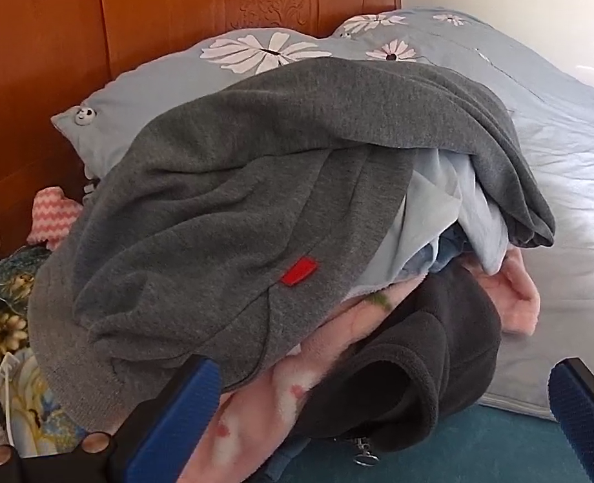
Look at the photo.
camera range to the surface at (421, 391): 19.3 cm
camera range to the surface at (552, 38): 129.0 cm
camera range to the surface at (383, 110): 23.1 cm
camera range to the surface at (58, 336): 20.8 cm
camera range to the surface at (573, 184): 55.6 cm
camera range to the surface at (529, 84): 93.9 cm
